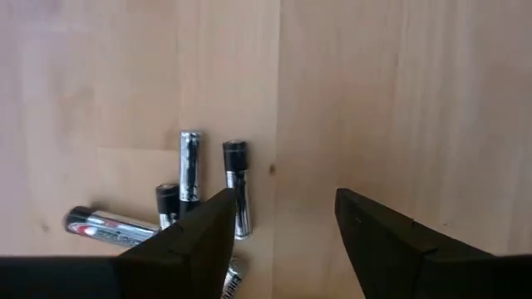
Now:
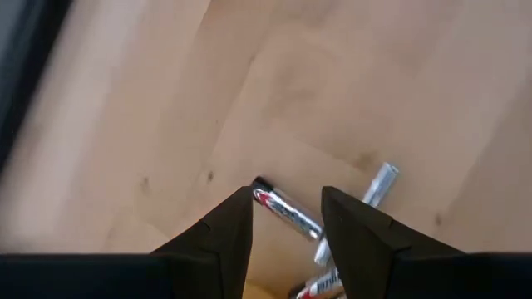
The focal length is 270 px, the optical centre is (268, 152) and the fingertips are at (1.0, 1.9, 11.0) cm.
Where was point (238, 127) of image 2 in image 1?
[42, 162]
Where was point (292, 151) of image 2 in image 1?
[100, 163]
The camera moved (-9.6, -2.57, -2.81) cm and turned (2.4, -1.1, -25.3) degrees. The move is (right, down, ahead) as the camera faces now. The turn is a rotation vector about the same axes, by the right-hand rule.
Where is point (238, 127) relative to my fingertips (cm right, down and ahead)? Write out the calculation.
Match in image 1: (42, 162)
Lens distortion: small
With the camera's turn undone = (42, 162) rotated by (-2.4, 1.1, 25.3) degrees = (66, 78)
Parallax in x = 66 - 238 = -172 px
Pixels from centre = 66 - 268 = -202 px
Depth = (focal length * move right - pixels from centre * move ahead) / parallax = (270 * (-9.6) - (-202) * (-2.81)) / (-172) = (-2592 - 567.62) / (-172) = -3159.62 / (-172) = 18.4 cm
Right of the camera = (x - centre x) * depth / focal length = (238 - 268) * 18.4 / 270 = -2.0 cm
Down from the camera = (y - centre y) * depth / focal length = (127 - 152) * 18.4 / 270 = -1.7 cm
From the fingertips = (right, down, depth) - fingertips = (-2.0, -1.7, 18.4) - (1.0, 1.9, 11.0) = (-3.0, -3.6, 7.4) cm
Between the fingers? no
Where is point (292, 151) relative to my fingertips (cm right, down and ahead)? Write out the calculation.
Match in image 1: (100, 163)
Lens distortion: small
With the camera's turn undone = (100, 163) rotated by (-2.4, 1.1, 25.3) degrees = (116, 103)
Parallax in x = 116 - 292 = -176 px
Pixels from centre = 116 - 268 = -152 px
Depth = (focal length * move right - pixels from centre * move ahead) / parallax = (270 * (-9.6) - (-152) * (-2.81)) / (-176) = (-2592 - 427.12) / (-176) = -3019.12 / (-176) = 17.2 cm
Right of the camera = (x - centre x) * depth / focal length = (292 - 268) * 17.2 / 270 = 1.5 cm
Down from the camera = (y - centre y) * depth / focal length = (151 - 152) * 17.2 / 270 = -0.1 cm
From the fingertips = (right, down, depth) - fingertips = (1.5, -0.1, 17.2) - (1.0, 1.9, 11.0) = (0.5, -2.0, 6.2) cm
Between the fingers? no
